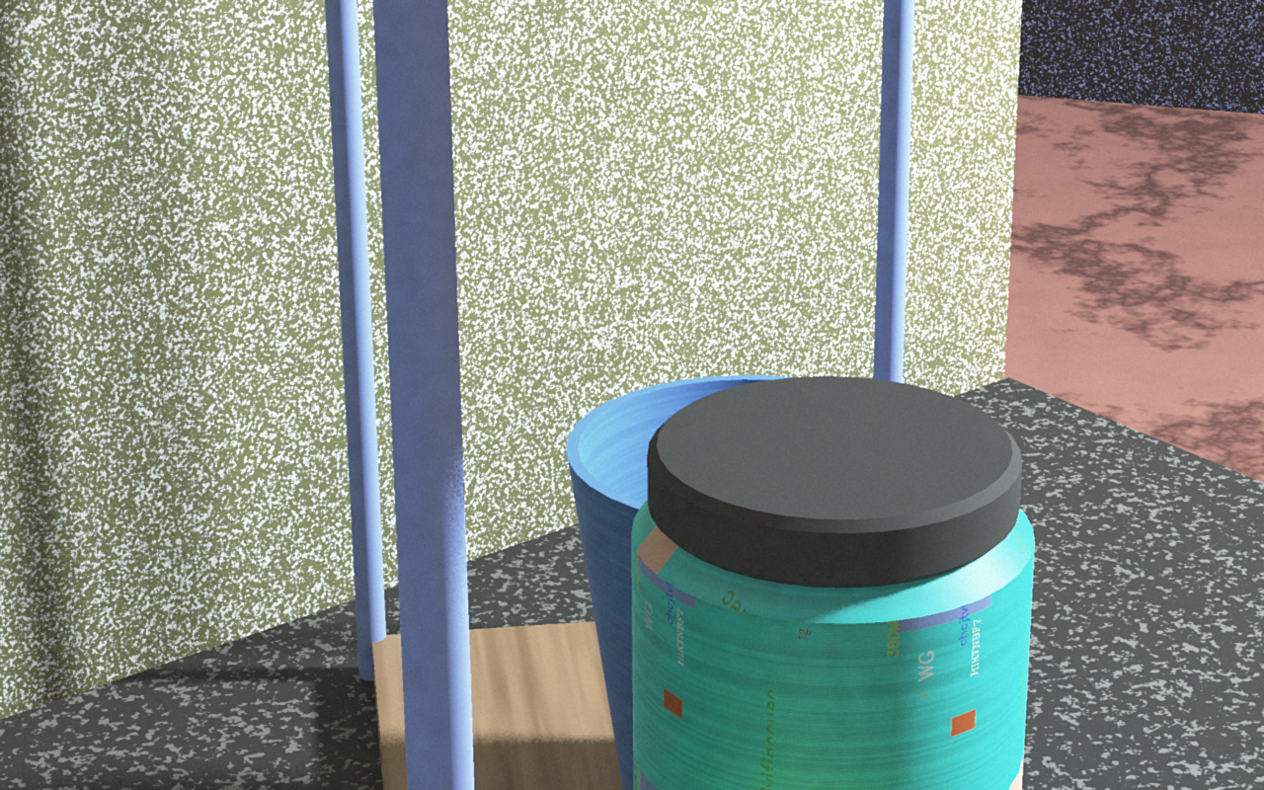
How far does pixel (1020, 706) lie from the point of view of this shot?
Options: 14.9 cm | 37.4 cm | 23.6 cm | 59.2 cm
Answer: 59.2 cm
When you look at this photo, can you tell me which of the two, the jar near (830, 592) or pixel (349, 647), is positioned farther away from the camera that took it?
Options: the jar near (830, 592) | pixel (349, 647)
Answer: pixel (349, 647)
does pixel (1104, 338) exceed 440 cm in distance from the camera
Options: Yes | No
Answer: No
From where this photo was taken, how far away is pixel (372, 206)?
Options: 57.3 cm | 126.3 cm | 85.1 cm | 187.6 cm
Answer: 85.1 cm
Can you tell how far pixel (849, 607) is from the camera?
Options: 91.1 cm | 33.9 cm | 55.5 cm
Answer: 55.5 cm
